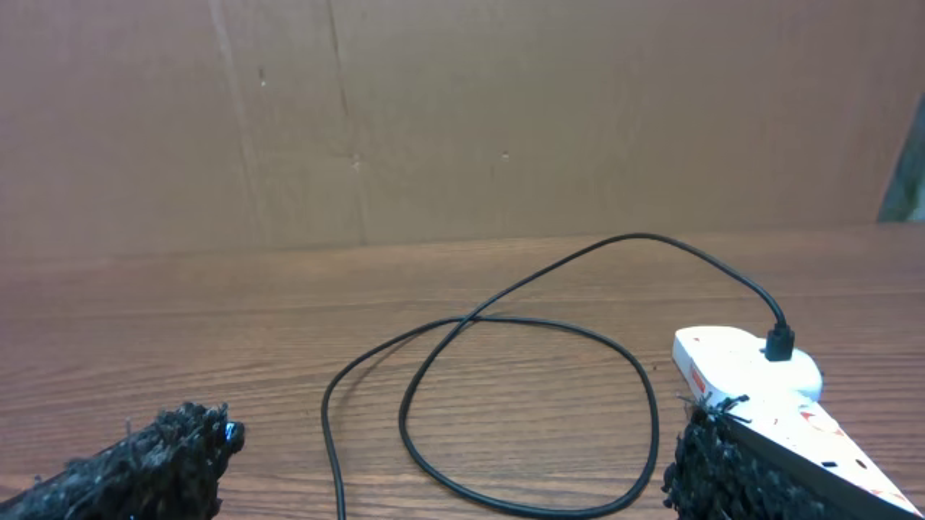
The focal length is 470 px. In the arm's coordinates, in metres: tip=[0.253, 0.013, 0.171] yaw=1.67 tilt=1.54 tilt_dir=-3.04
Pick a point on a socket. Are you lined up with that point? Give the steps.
Socket: pixel (752, 367)
Spot straight below the gripper: below the image
Gap right in the image: about 0.172 m
Gap up in the image: about 0.159 m
Image right, in the arm's axes = (cos(yaw), sin(yaw)) = (cos(1.67), sin(1.67)) = (-0.099, 0.995)
Image up, in the arm's axes = (-sin(yaw), cos(yaw)) = (-0.995, -0.099)
Move = gap right * image right + gap up * image up = 0.172 * (-0.099, 0.995) + 0.159 * (-0.995, -0.099) = (-0.175, 0.155) m
Target = tip + move = (0.253, 0.013) + (-0.175, 0.155) = (0.078, 0.168) m
Distance to move = sqrt((-0.175)^2 + 0.155^2) = 0.234 m
Lined up (within 0.02 m)? 0.234 >= 0.02, so no
